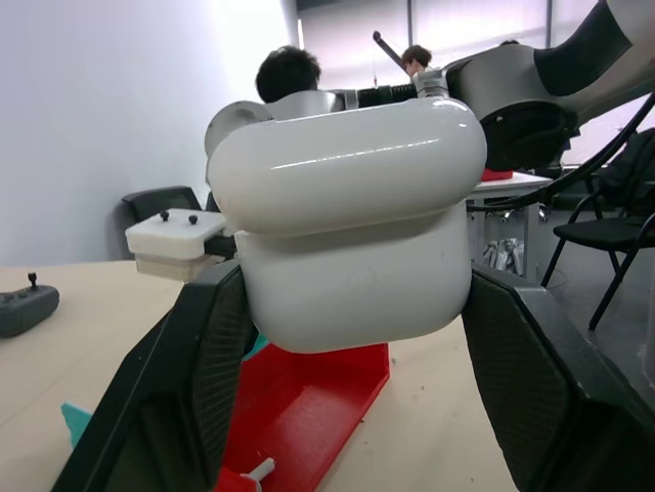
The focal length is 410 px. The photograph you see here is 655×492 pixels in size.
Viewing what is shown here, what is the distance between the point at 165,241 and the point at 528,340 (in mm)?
186

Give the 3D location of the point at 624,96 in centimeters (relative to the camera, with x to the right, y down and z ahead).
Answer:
(20.0, -10.1, 26.7)

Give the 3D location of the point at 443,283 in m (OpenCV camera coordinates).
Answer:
(0.024, 0.007, 0.084)

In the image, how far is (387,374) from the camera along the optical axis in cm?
31.7

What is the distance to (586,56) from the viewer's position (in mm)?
254

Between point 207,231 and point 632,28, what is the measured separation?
0.880ft

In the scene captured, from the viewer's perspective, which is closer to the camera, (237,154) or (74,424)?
(237,154)

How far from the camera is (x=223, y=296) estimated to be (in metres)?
0.078

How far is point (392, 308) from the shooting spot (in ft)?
0.279

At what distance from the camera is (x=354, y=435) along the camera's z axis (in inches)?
10.67

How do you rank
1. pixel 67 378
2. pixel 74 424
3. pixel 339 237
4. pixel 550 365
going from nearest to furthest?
pixel 550 365 < pixel 339 237 < pixel 74 424 < pixel 67 378

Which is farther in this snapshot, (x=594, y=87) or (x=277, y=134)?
(x=594, y=87)

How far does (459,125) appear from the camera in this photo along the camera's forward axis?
7.6cm

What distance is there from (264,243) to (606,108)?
0.300m

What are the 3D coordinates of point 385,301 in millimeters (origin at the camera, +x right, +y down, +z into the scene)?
(12, 11, 85)

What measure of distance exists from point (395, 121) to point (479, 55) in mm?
263

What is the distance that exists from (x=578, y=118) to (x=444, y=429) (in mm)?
241

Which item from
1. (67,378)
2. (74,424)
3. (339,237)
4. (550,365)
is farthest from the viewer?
(67,378)

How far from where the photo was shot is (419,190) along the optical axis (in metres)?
0.075

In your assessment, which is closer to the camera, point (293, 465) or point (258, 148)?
point (258, 148)

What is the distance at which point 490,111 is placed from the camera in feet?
0.915

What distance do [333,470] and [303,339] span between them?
0.194 m

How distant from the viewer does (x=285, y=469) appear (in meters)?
0.236
